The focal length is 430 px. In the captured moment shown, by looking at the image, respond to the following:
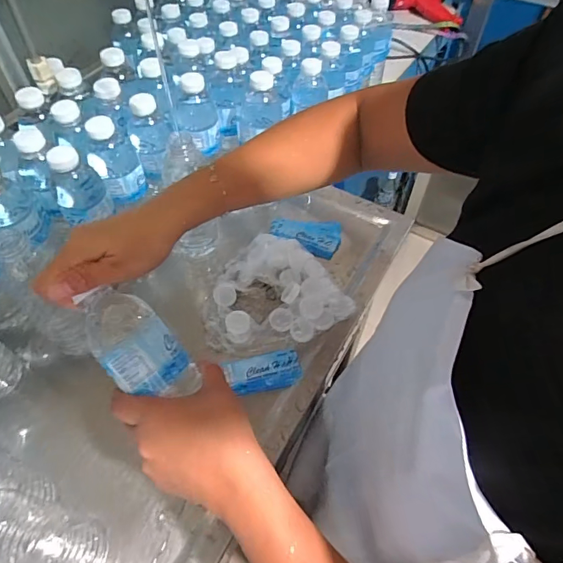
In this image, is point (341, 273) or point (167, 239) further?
point (341, 273)

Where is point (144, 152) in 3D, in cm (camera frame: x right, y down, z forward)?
(-17.9, -16.9, 56.2)

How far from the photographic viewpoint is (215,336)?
1.875 ft

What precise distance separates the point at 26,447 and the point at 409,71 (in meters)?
1.085

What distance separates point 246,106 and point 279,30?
19.7 cm

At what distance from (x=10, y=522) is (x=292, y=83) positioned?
69.1 cm

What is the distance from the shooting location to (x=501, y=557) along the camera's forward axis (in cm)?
19.8

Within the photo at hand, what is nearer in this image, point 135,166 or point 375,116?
point 375,116

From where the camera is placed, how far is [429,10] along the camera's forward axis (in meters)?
1.156

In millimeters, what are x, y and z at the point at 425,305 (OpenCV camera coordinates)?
(99, 17, 299)

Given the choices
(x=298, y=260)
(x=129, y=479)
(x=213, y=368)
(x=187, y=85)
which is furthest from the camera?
(x=298, y=260)

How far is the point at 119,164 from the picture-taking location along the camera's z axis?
566 millimetres

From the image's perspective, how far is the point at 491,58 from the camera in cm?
29.3

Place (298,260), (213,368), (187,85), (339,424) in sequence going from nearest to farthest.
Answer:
1. (213,368)
2. (339,424)
3. (187,85)
4. (298,260)

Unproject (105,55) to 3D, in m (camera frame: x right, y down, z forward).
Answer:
(-0.239, -0.308, 0.583)

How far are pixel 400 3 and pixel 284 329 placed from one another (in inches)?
41.03

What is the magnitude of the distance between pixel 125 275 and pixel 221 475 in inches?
6.66

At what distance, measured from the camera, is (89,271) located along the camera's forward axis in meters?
0.330

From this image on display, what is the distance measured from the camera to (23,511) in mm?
443

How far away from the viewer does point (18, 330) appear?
57.3cm

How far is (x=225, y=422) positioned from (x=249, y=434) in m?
0.020

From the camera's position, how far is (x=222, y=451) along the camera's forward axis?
0.318m

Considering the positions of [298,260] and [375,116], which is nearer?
[375,116]
